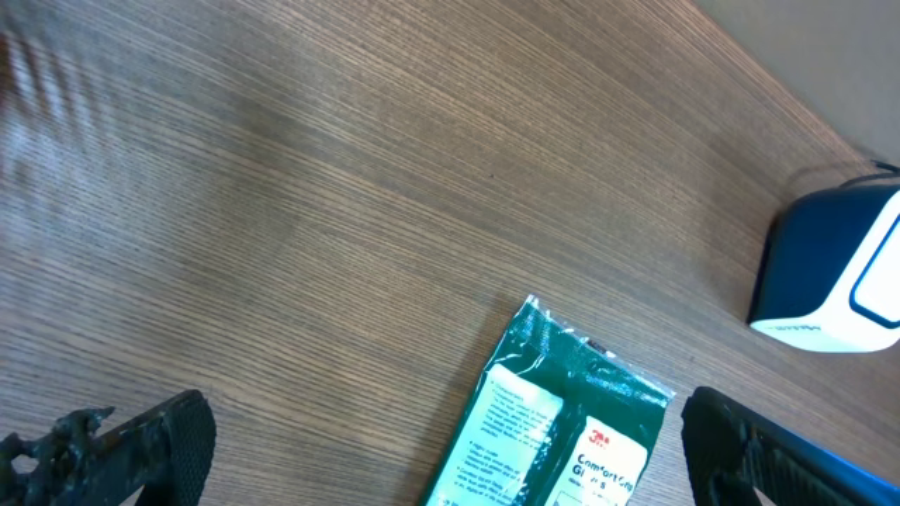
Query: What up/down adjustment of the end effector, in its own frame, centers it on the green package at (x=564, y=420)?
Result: down: 140 mm
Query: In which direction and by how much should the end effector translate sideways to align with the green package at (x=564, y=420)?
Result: right: 70 mm
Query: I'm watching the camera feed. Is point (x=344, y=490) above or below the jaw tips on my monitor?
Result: below
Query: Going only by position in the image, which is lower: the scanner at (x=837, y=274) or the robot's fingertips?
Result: the robot's fingertips
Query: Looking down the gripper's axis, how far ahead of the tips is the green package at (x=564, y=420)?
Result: 134 mm
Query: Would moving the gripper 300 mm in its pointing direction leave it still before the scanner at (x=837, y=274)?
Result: no
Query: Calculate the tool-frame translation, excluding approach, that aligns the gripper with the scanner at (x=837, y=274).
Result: right: 264 mm, then down: 75 mm
